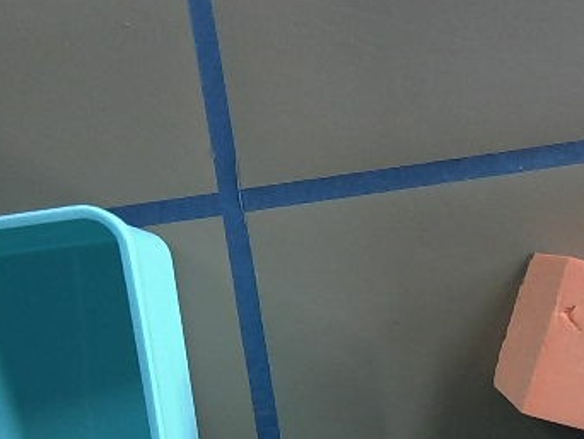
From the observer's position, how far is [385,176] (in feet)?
1.127

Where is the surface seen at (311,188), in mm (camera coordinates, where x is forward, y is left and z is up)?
(345, -9, 13)

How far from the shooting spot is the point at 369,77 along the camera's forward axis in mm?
344

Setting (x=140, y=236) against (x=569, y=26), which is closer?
(x=140, y=236)

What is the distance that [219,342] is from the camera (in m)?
0.346

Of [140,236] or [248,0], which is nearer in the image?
[140,236]

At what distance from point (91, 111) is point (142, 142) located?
24mm

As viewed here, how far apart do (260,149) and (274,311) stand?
0.070m

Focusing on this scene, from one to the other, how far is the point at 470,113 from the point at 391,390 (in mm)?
125

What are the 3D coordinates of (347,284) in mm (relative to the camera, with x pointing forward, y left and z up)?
(344, -24, -28)

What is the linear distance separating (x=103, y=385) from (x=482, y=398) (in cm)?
16.6

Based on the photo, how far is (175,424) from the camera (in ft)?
0.931

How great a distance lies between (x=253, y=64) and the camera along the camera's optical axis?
0.346m

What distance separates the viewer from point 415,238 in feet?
1.126

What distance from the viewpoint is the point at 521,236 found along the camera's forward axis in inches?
13.44

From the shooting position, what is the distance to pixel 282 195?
13.60 inches

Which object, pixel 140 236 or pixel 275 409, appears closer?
pixel 140 236

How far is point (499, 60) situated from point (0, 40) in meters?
0.209

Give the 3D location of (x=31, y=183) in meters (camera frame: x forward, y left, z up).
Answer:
(0.349, 0.109, 0.015)

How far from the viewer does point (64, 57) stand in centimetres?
34.8

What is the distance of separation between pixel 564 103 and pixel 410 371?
0.440 feet
